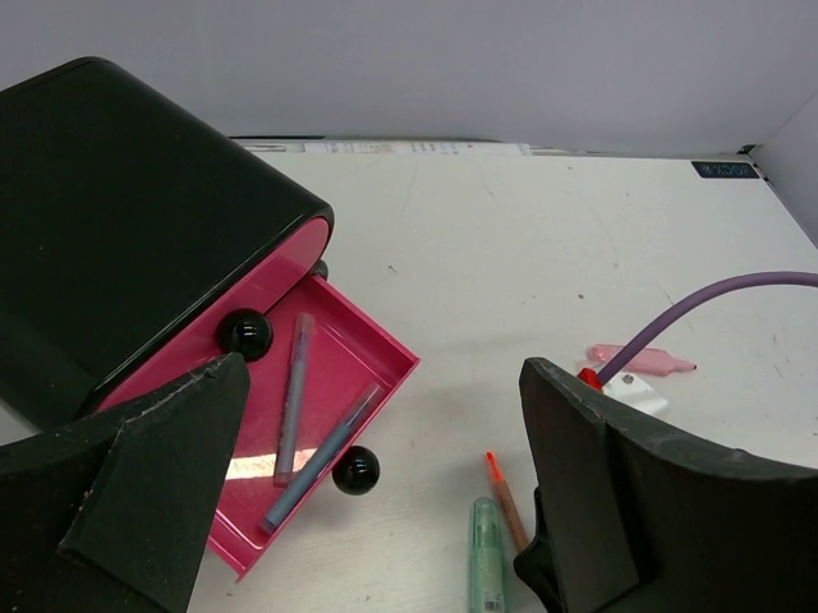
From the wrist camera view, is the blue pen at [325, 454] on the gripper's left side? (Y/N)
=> Y
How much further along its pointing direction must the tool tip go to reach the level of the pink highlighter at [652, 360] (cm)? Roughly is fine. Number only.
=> 20
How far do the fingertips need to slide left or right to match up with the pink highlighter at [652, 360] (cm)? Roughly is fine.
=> right 26
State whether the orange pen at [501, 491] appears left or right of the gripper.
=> right
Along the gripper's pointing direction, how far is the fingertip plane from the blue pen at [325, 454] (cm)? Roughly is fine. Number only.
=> 5
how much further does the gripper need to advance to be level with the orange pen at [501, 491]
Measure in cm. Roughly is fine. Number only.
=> 6
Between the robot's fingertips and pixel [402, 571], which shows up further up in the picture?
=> the robot's fingertips
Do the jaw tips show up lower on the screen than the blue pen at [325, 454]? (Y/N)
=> N
